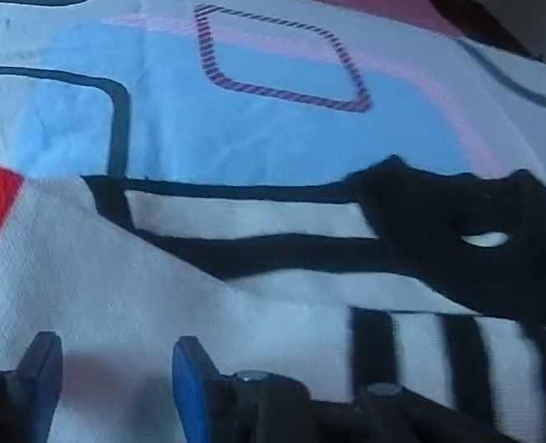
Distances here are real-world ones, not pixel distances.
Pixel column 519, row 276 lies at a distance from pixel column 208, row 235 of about 6.0 inches.
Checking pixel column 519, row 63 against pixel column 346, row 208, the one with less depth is pixel column 346, row 208.
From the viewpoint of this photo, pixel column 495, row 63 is 20.2 inches away.
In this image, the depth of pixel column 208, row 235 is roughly 9.3 inches.
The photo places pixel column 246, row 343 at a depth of 7.5 inches.
